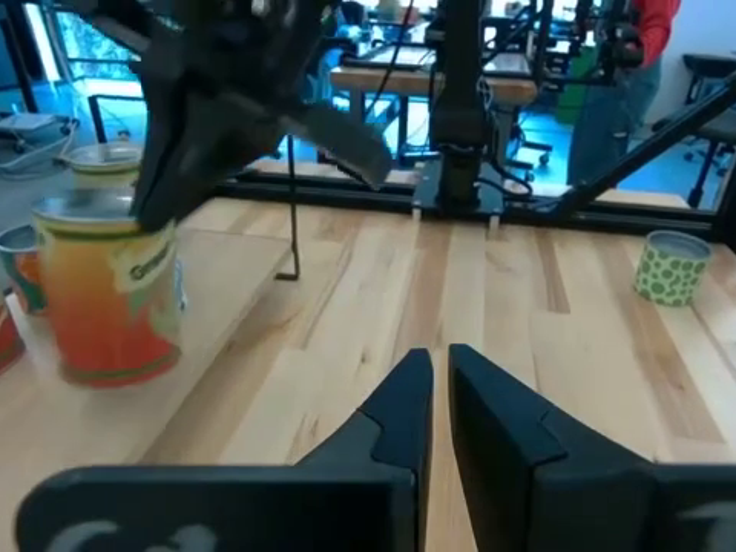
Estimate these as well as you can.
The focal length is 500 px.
What distance is pixel (x=253, y=109) from the camera at in millimetres? -> 242
Pixel (x=469, y=158) further away than pixel (x=707, y=181)? -> no
For my depth test, please say which of pixel (x=308, y=111) and pixel (x=588, y=281) is the farther object. -> pixel (x=588, y=281)
Which one is less deep in the scene, pixel (x=169, y=308) or pixel (x=561, y=394)? -> pixel (x=169, y=308)
How far apart, point to point, are pixel (x=469, y=158) and pixel (x=253, y=109) in millimetres? -> 475
Tell me the distance between pixel (x=308, y=111) and pixel (x=169, y=308). Give it in millimetres. -> 176
